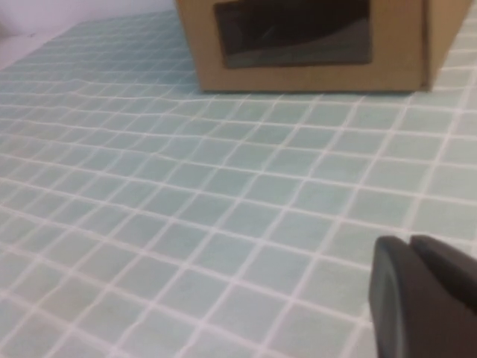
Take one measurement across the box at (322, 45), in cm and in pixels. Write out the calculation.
True size ~ 28.8 cm
Endpoints: (189, 45), (449, 45)
Size in pixels = 449 - 189 = 260 px
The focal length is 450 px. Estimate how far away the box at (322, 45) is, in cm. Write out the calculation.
Depth = focal length * true size / size in pixels = 450 * 28.8 / 260 = 49.8 cm
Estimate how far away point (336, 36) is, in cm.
44.5
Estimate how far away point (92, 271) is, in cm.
37.7
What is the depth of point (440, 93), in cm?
43.0
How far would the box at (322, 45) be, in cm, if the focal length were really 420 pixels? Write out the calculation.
Depth = focal length * true size / size in pixels = 420 * 28.8 / 260 = 46.5 cm
